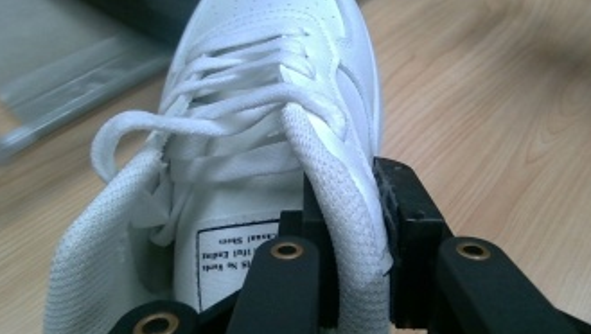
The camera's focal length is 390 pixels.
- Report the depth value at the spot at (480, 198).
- 27.2 centimetres
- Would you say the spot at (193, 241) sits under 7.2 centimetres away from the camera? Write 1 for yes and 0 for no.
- 0
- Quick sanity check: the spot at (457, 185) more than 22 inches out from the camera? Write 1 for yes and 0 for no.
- 0
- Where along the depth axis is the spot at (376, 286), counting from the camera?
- 7.8 centimetres
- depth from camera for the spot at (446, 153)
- 28.9 centimetres
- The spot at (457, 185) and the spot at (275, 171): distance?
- 20.7 centimetres
